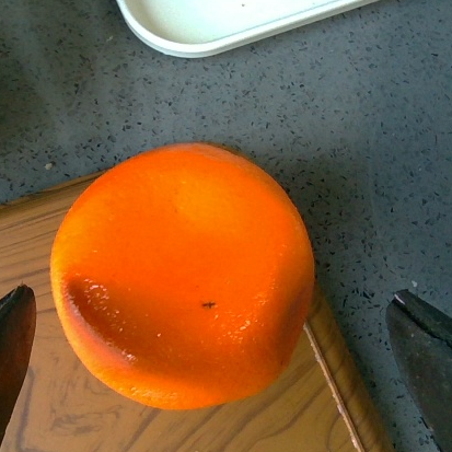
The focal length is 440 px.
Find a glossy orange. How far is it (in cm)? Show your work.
Pixel: (184, 261)
Endpoints: (57, 310), (310, 244)
Size in pixels = √((310 − 57)² + (310 − 244)²) = 261 px
Real size ≈ 6.6 cm
Depth = focal length × real size / size in pixels = 440 × 6.6 / 261 = 11.1 cm
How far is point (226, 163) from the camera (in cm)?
11.6
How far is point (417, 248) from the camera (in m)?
0.18
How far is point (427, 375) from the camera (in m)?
0.09
